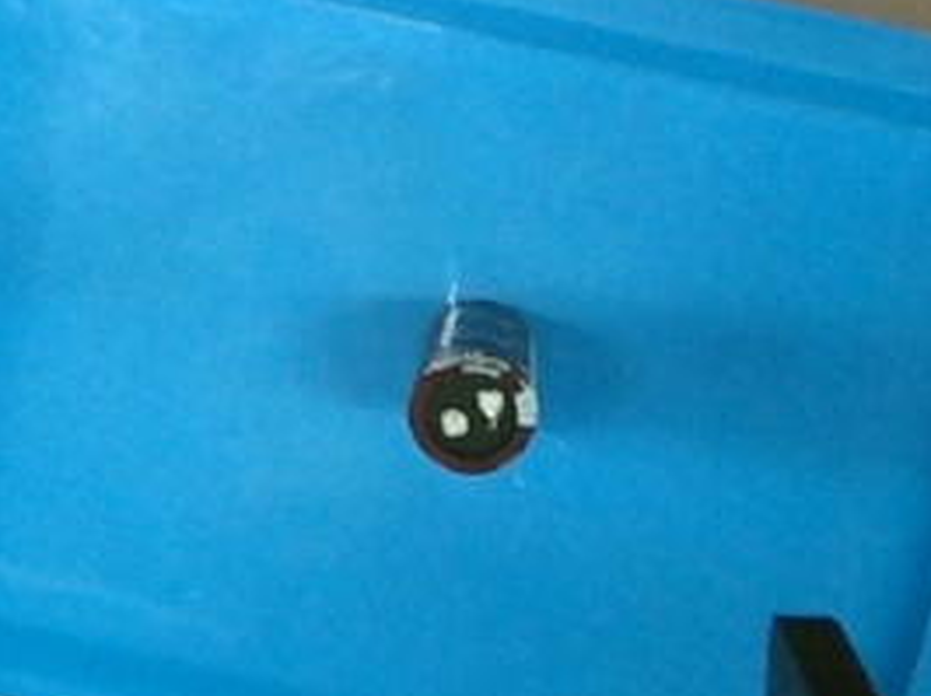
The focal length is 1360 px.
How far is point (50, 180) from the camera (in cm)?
35.5
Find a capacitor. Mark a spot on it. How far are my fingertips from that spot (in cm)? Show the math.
Where the fingertips would meet: pixel (367, 688), depth: about 16.4 cm
Capacitor: pixel (474, 396), depth: about 31.2 cm
Ahead = object depth - fingertip depth = 31.2 - 16.4 = 14.8 cm
Right of the fingertips: about 1.5 cm
Down from the fingertips: about -1.2 cm
Total distance = sqrt(ahead^2 + right^2 + down^2) = sqrt(14.8^2 + 1.5^2 + (-1.2)^2) = 14.9 cm
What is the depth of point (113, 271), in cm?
35.9
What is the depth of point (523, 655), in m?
0.375
